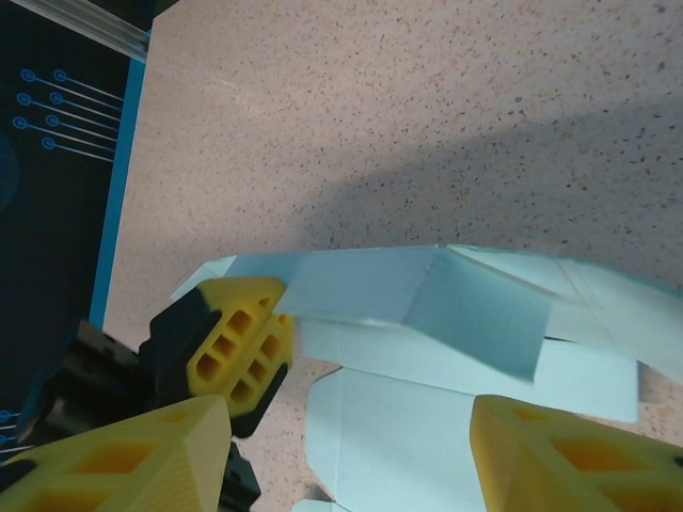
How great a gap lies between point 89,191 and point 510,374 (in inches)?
30.04

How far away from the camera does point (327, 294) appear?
0.582 ft

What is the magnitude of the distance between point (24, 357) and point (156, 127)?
417mm

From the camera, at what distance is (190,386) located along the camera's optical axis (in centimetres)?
16.9

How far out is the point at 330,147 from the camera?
1.203ft

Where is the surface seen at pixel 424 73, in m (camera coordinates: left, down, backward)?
(-0.061, -0.141, -0.312)

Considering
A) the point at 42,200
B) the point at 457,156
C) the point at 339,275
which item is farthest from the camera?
the point at 42,200

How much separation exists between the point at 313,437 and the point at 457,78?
295 mm

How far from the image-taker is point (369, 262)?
175mm

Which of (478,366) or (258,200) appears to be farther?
(258,200)

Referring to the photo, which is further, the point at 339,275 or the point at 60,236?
the point at 60,236

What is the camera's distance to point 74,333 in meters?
0.19

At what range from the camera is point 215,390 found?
0.18 meters

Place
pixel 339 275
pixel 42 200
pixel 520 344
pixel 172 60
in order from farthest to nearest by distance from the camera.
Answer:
1. pixel 42 200
2. pixel 172 60
3. pixel 339 275
4. pixel 520 344

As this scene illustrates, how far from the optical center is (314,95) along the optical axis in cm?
39.0

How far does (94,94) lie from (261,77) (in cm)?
42.4

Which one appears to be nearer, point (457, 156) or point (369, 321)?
point (369, 321)

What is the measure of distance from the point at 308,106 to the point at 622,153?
26.4 centimetres

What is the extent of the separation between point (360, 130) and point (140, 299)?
40.3 centimetres

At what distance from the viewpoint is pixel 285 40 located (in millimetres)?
430

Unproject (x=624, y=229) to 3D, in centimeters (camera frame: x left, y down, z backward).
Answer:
(-14.7, -1.6, -21.7)

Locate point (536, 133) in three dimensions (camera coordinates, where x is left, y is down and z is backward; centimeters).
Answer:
(-11.7, -7.7, -25.2)

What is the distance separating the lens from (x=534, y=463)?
67 mm
